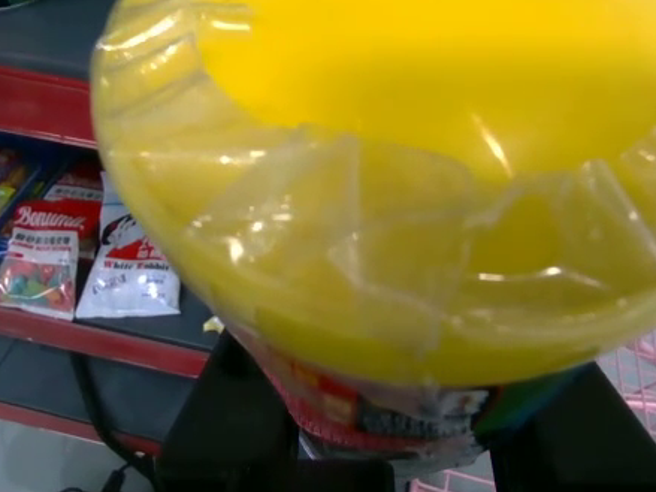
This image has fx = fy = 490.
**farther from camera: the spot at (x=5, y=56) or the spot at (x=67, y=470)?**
the spot at (x=67, y=470)

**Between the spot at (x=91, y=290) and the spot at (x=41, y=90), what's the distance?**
about 16.7 inches

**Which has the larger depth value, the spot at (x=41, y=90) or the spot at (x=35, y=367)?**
the spot at (x=35, y=367)

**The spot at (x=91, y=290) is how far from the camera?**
about 26.3 inches

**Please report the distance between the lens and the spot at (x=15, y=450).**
about 40.2 inches

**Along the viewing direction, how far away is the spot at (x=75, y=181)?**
about 30.4 inches

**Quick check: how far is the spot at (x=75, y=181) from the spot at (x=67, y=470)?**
about 24.2 inches

